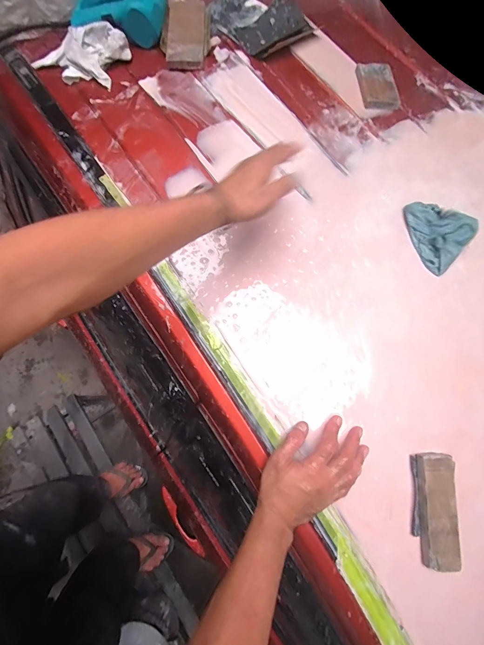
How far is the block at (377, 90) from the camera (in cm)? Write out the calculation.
Edges: (377, 63), (377, 110)
True size ≈ 10.1 cm
Size in the image = 110 − 63 = 47 px
Focal length ≈ 300 px
Distance from the camera = focal length × true size / size in the image = 300 × 10.1 / 47 = 64.5 cm
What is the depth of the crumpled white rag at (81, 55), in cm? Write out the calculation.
Edges: (35, 61), (130, 60)
True size ≈ 19.2 cm
Size in the image = √((130 − 35)² + (61 − 60)²) = 95 px
Distance from the camera = focal length × true size / size in the image = 300 × 19.2 / 95 = 60.6 cm
